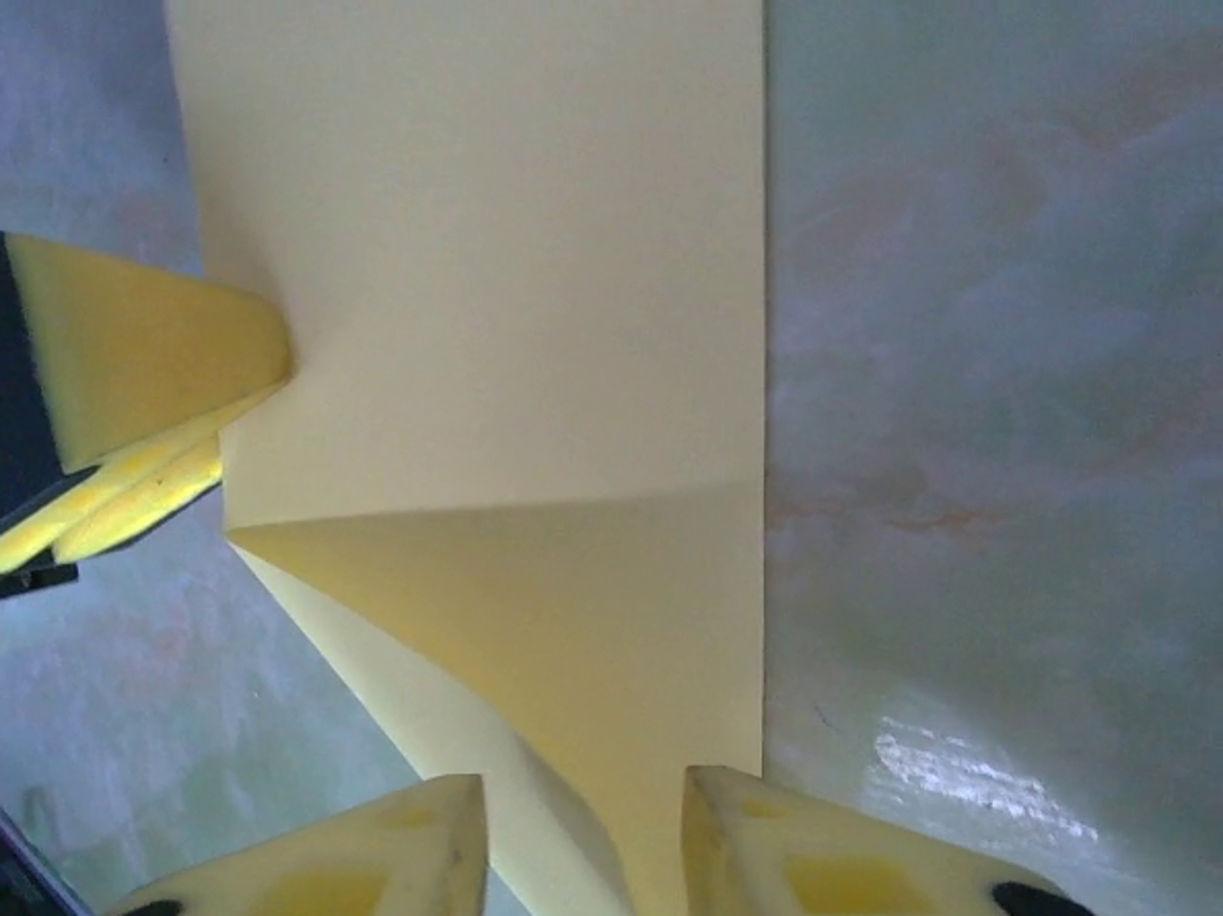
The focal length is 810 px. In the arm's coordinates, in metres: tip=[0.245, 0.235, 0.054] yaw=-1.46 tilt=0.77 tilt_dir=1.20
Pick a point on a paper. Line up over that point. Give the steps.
Paper: at (493, 204)
Going straight down, the gripper lands at: (759, 704)
Gap right in the picture: about -0.045 m
Gap up in the picture: about 0.082 m
Picture right, in the arm's axes = (cos(yaw), sin(yaw)) = (cos(-1.46), sin(-1.46)) = (0.111, -0.994)
Picture up, in the arm's axes = (-sin(yaw), cos(yaw)) = (0.994, 0.111)
Move = gap right * picture right + gap up * picture up = -0.045 * (0.111, -0.994) + 0.082 * (0.994, 0.111) = (0.077, 0.054) m
Target = tip + move = (0.245, 0.235) + (0.077, 0.054) = (0.322, 0.289) m
Length of the move = sqrt(0.077^2 + 0.054^2) = 0.094 m
Lined up to begin with (within 0.02 m)? 0.094 >= 0.02, so no
